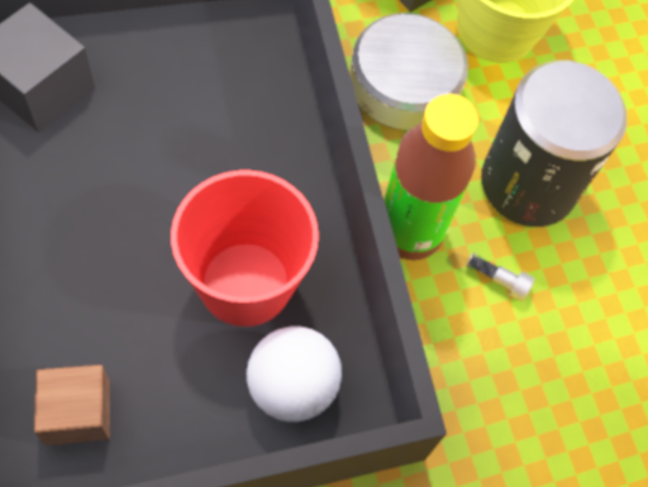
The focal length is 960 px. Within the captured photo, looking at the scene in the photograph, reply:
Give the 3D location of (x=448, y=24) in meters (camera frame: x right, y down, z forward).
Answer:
(0.098, -0.172, 0.745)

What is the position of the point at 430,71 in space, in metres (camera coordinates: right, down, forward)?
(0.077, -0.124, 0.684)

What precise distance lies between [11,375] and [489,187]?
33.3cm

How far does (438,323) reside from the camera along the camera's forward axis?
64.4 cm

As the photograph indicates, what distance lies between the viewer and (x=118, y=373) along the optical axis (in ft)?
2.015

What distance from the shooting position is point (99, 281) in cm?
63.7

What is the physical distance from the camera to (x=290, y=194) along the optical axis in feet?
1.925

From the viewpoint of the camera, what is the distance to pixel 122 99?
69.3 centimetres

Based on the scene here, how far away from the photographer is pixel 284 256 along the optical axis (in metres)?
0.637

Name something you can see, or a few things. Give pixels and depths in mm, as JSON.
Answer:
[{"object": "bolt", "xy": [504, 277], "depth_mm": 645}, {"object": "bottle", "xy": [430, 176], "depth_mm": 558}]

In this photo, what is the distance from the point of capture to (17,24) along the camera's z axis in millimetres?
652

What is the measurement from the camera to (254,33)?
2.376 ft
